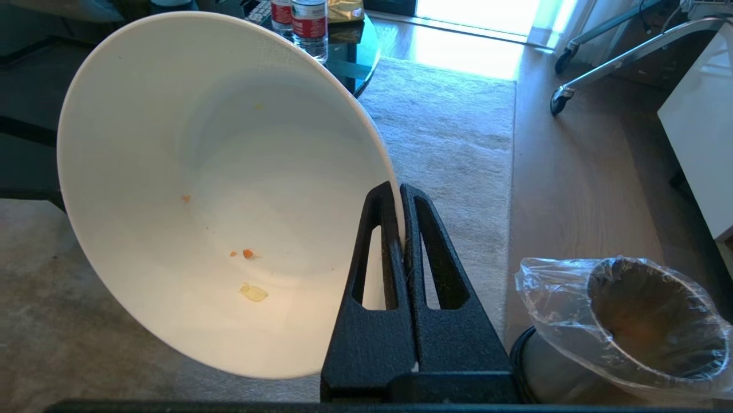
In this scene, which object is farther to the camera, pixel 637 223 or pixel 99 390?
pixel 637 223

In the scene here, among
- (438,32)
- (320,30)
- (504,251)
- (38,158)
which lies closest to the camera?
(38,158)

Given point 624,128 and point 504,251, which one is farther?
point 624,128

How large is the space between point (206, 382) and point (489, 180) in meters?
0.96

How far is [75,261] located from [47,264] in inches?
2.41

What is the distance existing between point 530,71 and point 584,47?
0.32m

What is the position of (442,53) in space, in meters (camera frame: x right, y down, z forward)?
(0.365, -0.739, 1.780)

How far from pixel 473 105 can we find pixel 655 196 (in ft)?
2.29

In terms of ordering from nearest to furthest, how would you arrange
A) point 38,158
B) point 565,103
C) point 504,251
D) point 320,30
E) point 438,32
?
point 38,158 → point 320,30 → point 504,251 → point 565,103 → point 438,32

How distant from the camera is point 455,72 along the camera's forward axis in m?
1.66

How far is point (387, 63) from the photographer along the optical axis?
1.67 m

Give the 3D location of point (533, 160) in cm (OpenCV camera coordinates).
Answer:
(58.2, -16.3, 129.2)

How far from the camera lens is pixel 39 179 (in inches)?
19.71

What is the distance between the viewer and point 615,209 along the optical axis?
115.3 cm

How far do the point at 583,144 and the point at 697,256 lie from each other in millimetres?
511

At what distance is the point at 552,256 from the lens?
102.1 centimetres

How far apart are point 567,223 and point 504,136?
0.42 m

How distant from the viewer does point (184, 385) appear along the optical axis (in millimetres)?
739

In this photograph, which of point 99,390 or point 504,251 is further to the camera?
point 504,251

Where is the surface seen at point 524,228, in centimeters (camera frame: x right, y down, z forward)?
(46.2, 6.1, 108.0)

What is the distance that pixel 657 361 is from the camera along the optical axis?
1.952ft

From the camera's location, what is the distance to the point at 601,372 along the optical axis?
1.705 ft

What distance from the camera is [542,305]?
56.5cm
